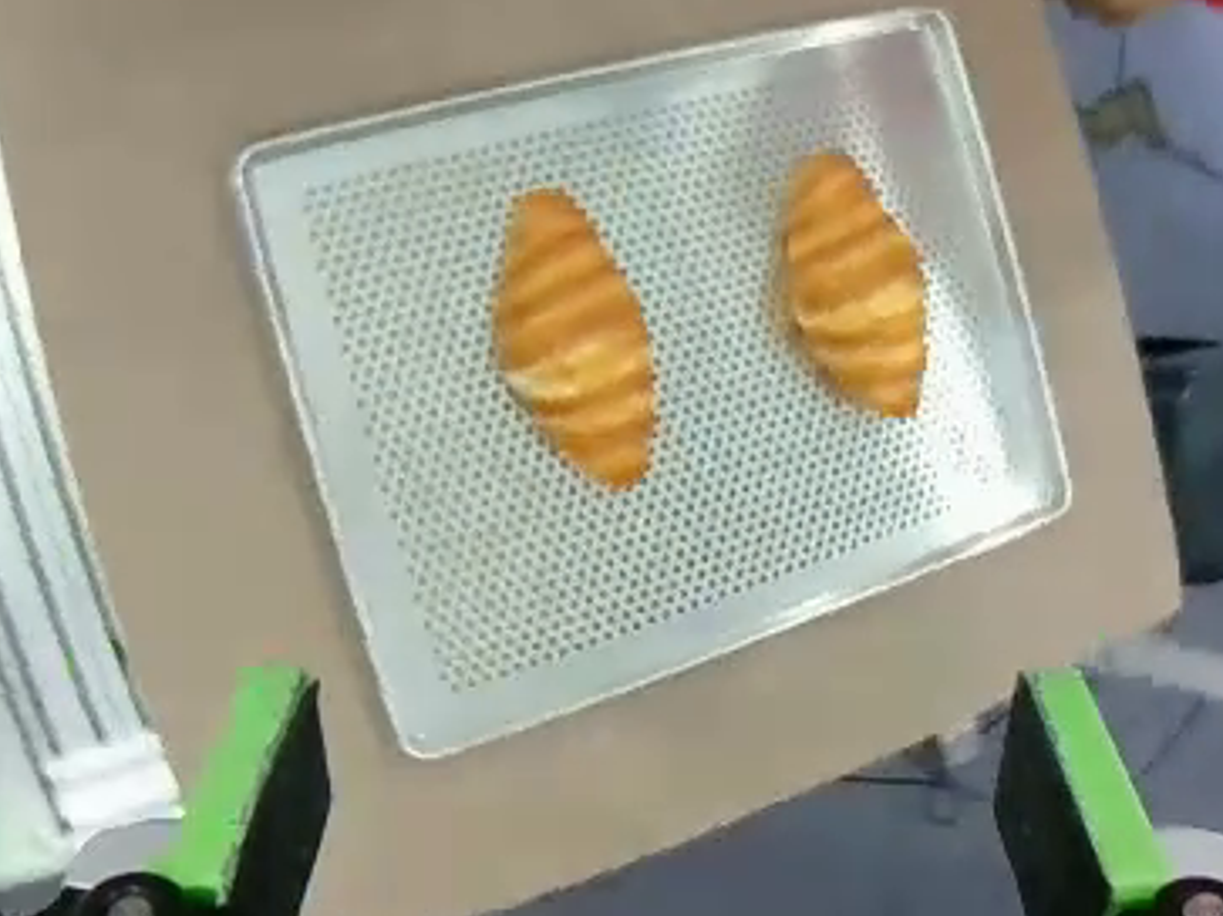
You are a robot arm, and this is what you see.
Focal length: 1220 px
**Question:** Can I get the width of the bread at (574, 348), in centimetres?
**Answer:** Something like 7.1 cm.

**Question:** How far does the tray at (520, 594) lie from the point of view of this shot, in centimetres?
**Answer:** 59.2 cm.

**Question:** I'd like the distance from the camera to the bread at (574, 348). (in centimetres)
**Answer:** Maybe 56.0 cm.

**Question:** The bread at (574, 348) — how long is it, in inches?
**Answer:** Best guess, 5.5 in.

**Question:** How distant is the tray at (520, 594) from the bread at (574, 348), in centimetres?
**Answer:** Roughly 12.9 cm.

